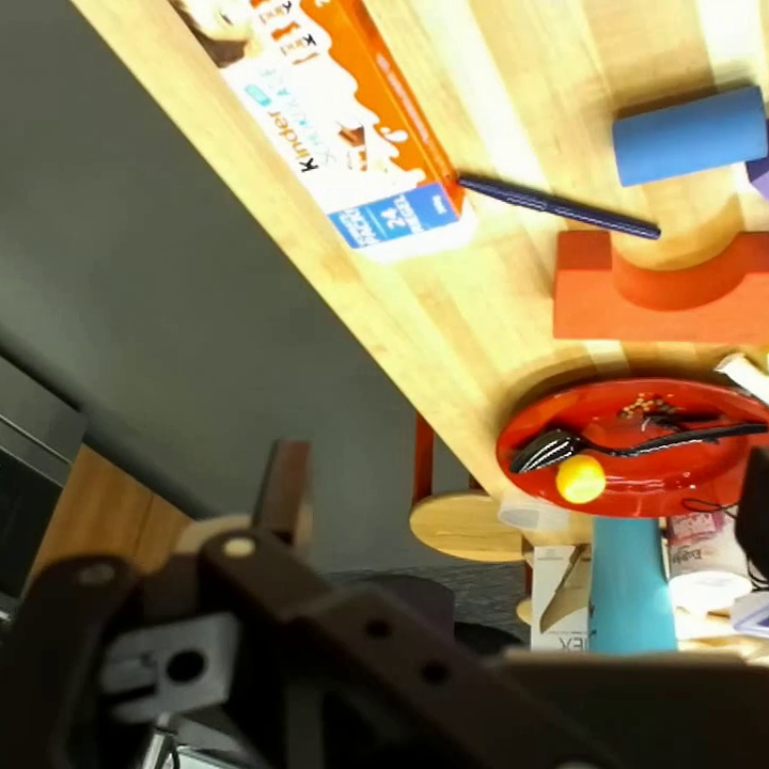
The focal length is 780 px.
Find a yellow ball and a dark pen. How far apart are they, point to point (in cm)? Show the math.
Yellow ball: pixel (580, 479), depth ≈ 73.9 cm
Dark pen: pixel (560, 207), depth ≈ 50.2 cm
Gap across the image ≈ 21.5 cm
Depth gap = 73.9 - 50.2 = 23.7 cm
Distance = √(gap across the image² + depth gap²) = √(21.5² + 23.7²) = 32.0 cm
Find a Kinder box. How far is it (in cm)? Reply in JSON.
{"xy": [350, 118], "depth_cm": 44.6}
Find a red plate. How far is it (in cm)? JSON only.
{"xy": [659, 471], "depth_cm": 77.4}
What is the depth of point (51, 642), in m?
0.09
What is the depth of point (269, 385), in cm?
257.5
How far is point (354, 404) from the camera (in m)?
2.59
